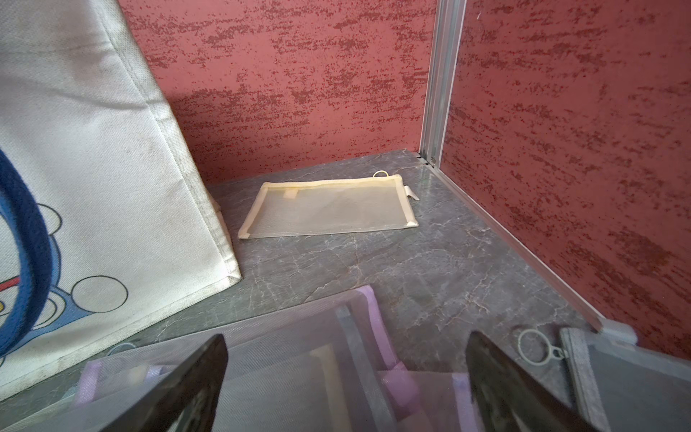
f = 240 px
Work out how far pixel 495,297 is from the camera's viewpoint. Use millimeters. 228 mm.
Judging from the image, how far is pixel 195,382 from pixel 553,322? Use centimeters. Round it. Estimated: 26 cm.
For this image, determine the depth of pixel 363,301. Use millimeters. I'd say 235 mm.
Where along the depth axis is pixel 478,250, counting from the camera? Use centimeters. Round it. I'd say 27 cm.
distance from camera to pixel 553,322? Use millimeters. It's roughly 206 mm from the lens.
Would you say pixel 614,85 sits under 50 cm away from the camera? yes
